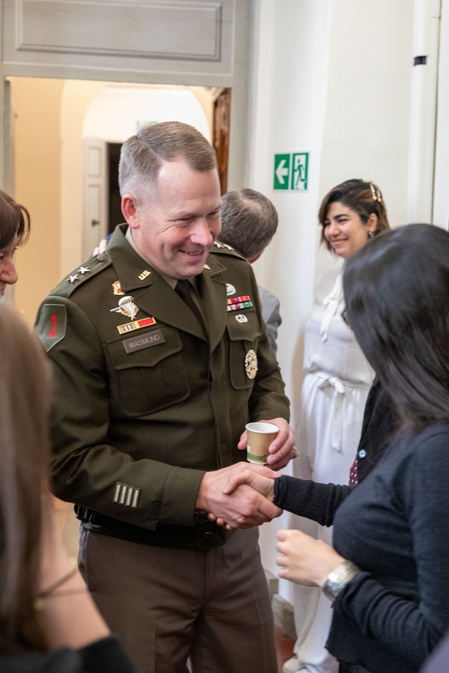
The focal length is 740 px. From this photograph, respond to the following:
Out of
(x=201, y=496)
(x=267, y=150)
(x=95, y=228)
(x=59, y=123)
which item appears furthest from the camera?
(x=95, y=228)

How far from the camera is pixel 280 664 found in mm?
3108

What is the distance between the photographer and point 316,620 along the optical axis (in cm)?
300

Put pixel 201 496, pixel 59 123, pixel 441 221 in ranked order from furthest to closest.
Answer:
pixel 59 123, pixel 441 221, pixel 201 496

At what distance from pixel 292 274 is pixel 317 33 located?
41.6 inches

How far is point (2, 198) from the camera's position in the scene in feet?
5.96

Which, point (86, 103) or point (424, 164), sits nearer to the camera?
point (424, 164)

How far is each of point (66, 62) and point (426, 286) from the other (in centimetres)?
294

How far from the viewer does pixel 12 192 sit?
379 cm

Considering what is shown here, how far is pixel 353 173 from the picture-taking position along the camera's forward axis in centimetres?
322

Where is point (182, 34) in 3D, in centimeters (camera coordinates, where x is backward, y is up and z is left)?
(-363, 149, 20)

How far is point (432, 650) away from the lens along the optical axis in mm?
1069

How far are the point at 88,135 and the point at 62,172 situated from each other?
981 mm

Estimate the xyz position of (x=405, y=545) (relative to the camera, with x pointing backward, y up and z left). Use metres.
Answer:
(-1.14, -0.32, -0.28)

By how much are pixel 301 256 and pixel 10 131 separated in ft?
5.35

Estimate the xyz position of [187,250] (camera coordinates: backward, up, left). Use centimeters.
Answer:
(-179, 21, 9)

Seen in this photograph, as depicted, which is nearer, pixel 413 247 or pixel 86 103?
pixel 413 247

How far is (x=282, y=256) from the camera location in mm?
3566

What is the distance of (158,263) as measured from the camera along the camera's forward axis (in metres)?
1.83

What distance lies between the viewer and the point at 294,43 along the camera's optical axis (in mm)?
3399

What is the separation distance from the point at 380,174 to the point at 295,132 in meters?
0.44

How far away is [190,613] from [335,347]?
1.43 m

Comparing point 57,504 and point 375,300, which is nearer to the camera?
point 375,300
